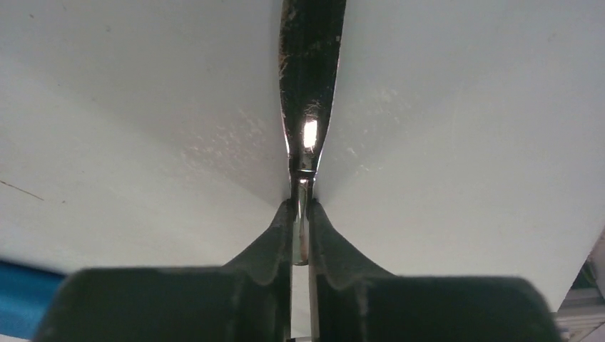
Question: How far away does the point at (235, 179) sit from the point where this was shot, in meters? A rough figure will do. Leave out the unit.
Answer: 0.13

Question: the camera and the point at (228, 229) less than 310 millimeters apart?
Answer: Yes.

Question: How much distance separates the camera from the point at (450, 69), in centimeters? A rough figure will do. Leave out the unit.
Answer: 9

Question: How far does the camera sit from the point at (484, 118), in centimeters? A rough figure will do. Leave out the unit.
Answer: 11

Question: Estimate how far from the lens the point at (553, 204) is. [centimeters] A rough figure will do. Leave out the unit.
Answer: 15

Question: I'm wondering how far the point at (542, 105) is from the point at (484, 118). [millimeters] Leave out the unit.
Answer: 18

